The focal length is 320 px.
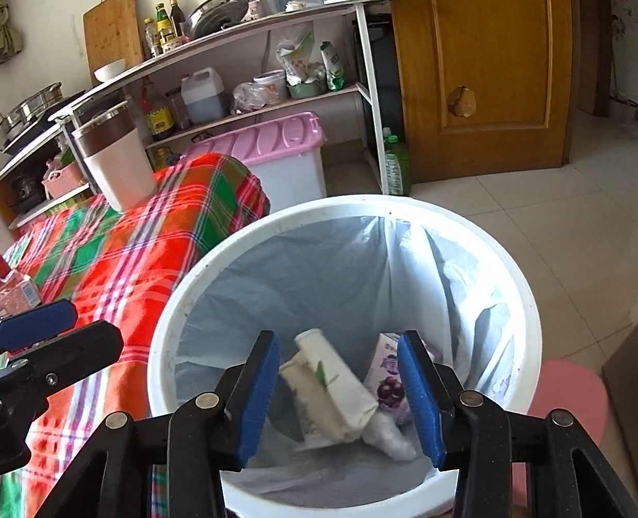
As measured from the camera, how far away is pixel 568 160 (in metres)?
1.122

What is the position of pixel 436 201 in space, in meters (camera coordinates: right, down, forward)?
(0.425, -0.211, 1.090)

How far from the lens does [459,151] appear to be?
1090 mm

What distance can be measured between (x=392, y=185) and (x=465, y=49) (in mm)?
578

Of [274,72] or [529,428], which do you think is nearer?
[529,428]

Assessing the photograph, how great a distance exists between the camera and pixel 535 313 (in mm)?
142

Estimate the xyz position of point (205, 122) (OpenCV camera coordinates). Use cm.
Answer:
(-45.9, -54.5, 113.1)

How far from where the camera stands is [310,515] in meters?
0.098

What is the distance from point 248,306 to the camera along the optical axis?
0.874 ft

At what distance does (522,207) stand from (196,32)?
4.137 ft

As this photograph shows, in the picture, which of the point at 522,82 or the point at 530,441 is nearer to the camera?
the point at 530,441

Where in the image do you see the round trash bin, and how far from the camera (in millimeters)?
(173,327), 200 millimeters

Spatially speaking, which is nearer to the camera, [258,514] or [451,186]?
[258,514]

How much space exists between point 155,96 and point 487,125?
1317 mm

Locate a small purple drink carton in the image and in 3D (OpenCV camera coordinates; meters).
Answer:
(387, 376), at (0.058, 0.100, 0.254)

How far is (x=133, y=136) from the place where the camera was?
331 mm

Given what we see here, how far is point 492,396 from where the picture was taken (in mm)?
155

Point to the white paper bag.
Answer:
(333,394)

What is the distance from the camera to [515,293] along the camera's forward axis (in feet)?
0.519

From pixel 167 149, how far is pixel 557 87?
5.475 feet

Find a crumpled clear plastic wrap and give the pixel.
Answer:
[389,437]

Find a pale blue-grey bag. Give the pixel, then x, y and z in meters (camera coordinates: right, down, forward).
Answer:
(338, 270), at (0.017, 0.010, 0.282)

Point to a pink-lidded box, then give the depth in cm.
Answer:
(286, 141), 92.5 cm
